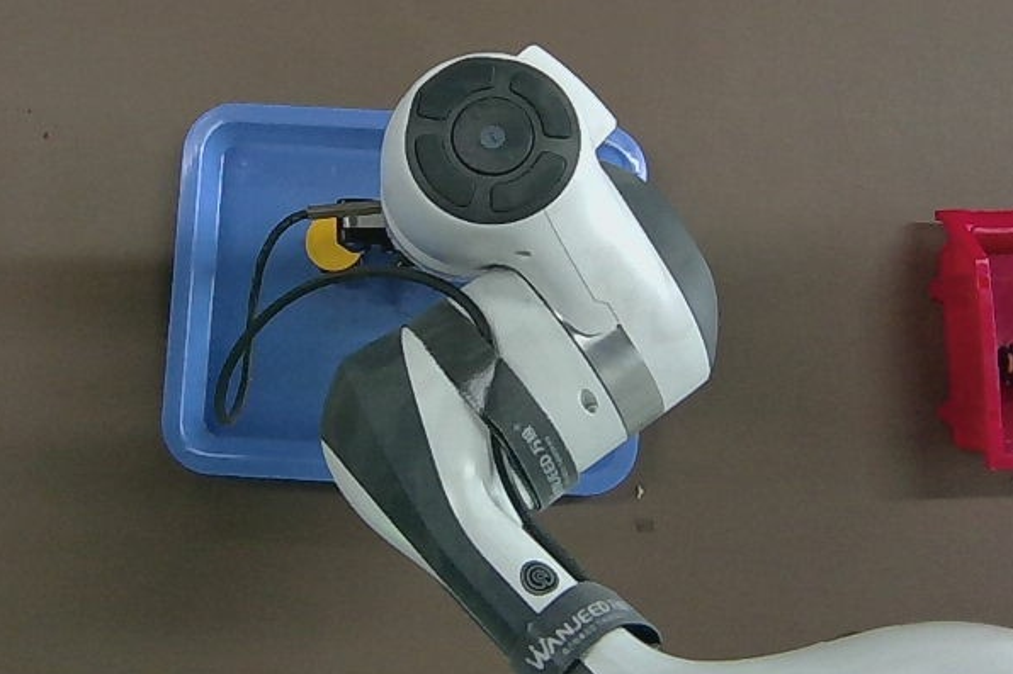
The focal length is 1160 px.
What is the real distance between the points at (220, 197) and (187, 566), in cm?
26.6
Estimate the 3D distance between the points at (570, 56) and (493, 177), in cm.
45.1
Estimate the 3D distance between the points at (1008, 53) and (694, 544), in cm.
43.6
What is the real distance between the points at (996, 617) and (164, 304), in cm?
63.2
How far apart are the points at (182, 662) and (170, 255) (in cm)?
28.9
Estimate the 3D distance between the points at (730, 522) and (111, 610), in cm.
44.6
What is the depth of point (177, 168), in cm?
85.2
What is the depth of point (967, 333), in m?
0.80
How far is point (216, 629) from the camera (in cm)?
82.2
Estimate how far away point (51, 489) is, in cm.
84.2
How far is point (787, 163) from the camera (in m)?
0.86
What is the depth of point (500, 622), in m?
0.43
